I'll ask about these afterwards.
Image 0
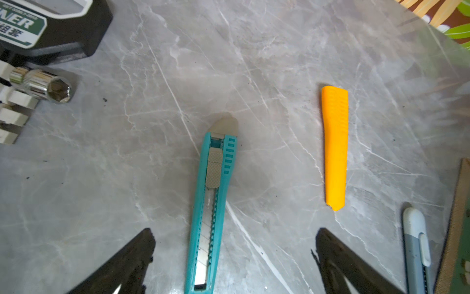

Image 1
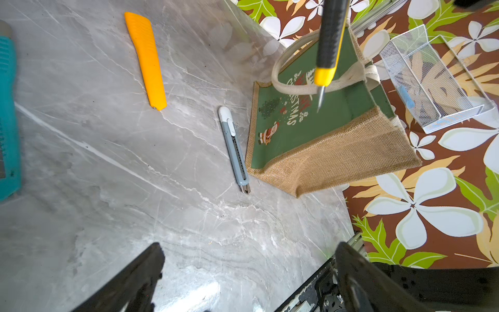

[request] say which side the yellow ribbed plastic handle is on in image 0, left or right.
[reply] Right
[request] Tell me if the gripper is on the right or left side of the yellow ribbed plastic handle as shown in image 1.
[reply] Right
